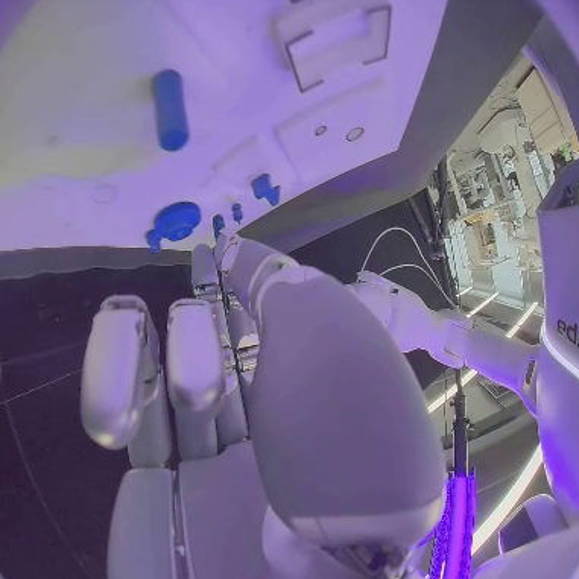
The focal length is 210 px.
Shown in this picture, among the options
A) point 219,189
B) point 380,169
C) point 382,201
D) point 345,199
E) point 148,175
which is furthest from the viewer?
point 382,201

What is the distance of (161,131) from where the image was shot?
79 millimetres

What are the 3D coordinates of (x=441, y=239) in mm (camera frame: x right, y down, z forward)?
(555, -158, 626)

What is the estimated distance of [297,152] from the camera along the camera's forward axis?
0.722 feet

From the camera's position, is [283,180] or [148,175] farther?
[283,180]

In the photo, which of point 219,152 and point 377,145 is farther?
point 377,145

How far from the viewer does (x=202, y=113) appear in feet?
0.420

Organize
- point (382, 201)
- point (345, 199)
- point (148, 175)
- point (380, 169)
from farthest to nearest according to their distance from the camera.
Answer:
1. point (382, 201)
2. point (345, 199)
3. point (380, 169)
4. point (148, 175)

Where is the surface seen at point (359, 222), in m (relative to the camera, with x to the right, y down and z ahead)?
(0.259, -0.202, 0.726)

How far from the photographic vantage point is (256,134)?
174mm

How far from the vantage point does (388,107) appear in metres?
0.184

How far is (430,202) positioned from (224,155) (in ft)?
2.627

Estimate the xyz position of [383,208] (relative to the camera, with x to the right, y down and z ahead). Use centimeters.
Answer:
(34.9, -24.5, 70.0)

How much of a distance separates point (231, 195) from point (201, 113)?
0.435 ft

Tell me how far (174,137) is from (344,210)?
20.24 inches

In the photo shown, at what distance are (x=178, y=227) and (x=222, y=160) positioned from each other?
0.092 metres

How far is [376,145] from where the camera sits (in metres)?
0.259

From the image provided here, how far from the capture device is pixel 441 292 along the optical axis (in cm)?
65.0

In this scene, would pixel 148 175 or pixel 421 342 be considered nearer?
pixel 148 175

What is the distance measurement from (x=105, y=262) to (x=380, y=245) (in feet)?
2.581

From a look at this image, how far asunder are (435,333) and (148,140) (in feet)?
1.746

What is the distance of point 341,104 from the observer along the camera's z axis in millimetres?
165

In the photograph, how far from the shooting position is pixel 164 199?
199mm
